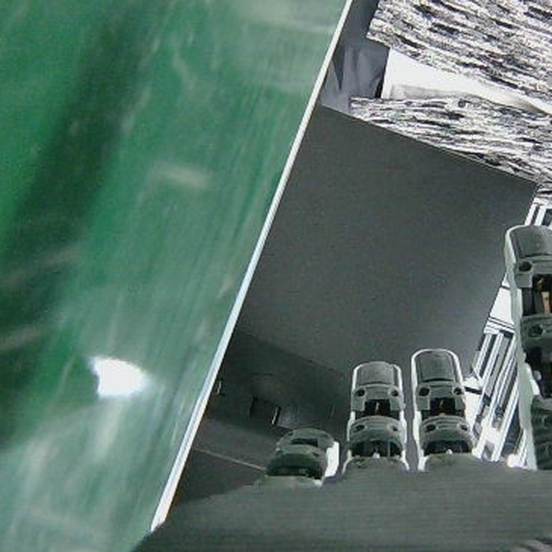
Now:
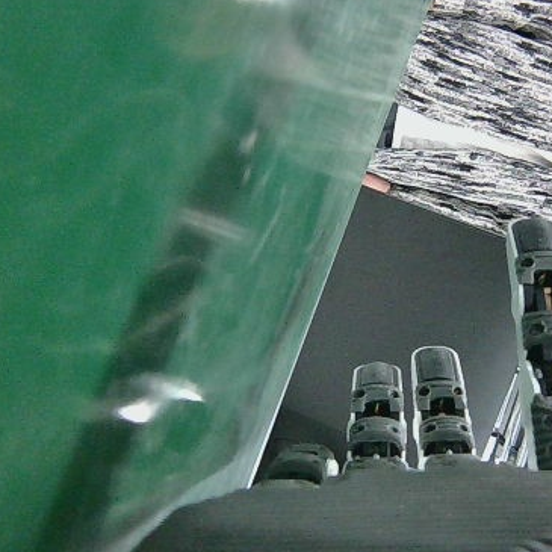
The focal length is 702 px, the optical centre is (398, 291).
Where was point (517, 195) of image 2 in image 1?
[506, 143]
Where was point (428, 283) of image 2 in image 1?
[415, 218]
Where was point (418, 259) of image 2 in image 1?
[405, 194]
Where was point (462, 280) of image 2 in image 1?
[449, 215]
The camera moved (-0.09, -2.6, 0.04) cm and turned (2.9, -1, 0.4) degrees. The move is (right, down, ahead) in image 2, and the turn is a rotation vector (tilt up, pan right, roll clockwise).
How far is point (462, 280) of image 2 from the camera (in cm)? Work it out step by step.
In image 1: (449, 215)
Lens distortion: small
Corrected for the turn = (449, 215) rotated by (-2.9, 1, -0.4) degrees = (461, 250)
Parallax in y = 250 − 280 = -30 px
Pixels from centre = 250 − 291 = -41 px
Depth = (focal length × move down − pixels from centre × move ahead) ÷ parallax = (702 × (-2.6) − (-41) × 0.04) ÷ (-30) = (-1825.2 − (-1.64)) ÷ (-30) = -1823.56 ÷ (-30) = 60.8 cm
